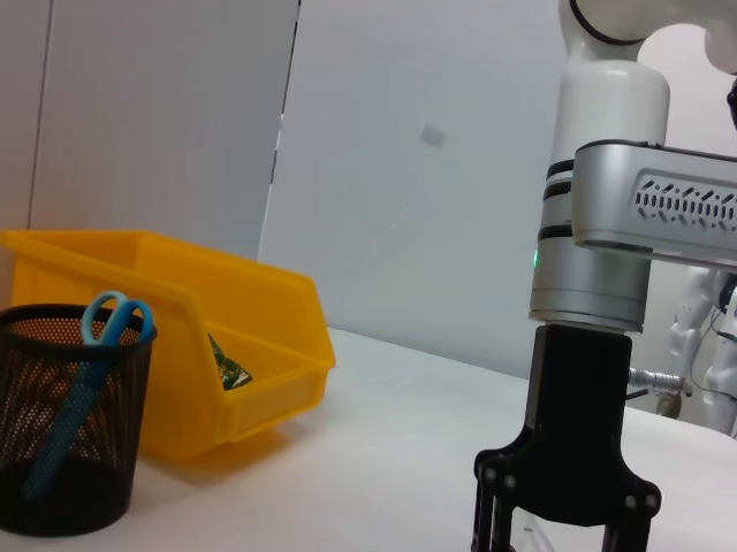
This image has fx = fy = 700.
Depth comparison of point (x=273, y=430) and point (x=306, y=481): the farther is point (x=273, y=430).
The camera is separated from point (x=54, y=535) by 36.3 cm.
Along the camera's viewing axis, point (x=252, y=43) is 79.0 cm out.
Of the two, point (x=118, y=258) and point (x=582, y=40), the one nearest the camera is point (x=582, y=40).
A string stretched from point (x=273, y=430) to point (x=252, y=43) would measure 45.6 cm.
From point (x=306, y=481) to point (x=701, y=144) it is 220.7 cm.
